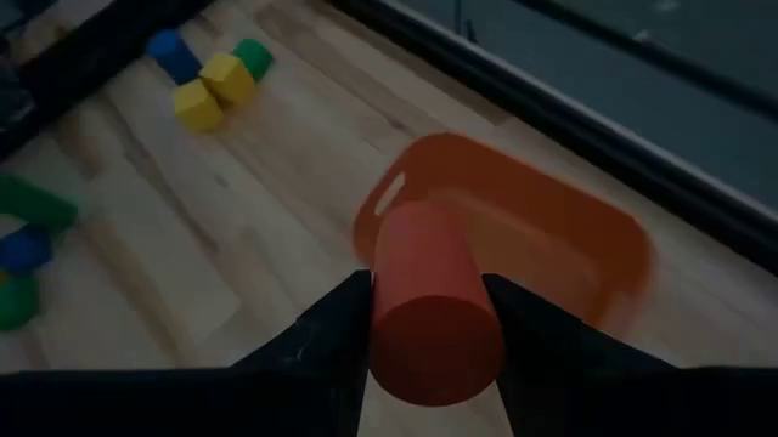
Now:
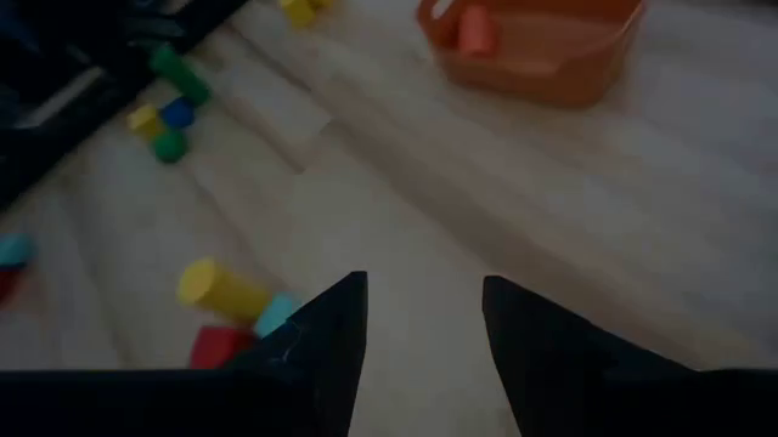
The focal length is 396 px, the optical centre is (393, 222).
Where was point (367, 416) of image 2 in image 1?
out of view
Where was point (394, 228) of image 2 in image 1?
out of view
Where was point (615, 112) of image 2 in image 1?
hidden
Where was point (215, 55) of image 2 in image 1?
[84, 147]
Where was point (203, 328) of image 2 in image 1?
out of view
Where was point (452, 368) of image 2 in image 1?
out of view
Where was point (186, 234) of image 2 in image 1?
out of view
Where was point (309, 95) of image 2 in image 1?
[210, 256]
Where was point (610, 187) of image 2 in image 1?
out of view
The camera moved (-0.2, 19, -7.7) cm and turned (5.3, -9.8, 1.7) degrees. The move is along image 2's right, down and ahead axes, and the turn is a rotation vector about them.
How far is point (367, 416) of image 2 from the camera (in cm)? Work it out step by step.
In image 1: out of view, so can't triangulate
Depth ≈ 23.6 cm
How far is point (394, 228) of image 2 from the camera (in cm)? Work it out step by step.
In image 1: out of view, so can't triangulate
Depth ≈ 29.3 cm
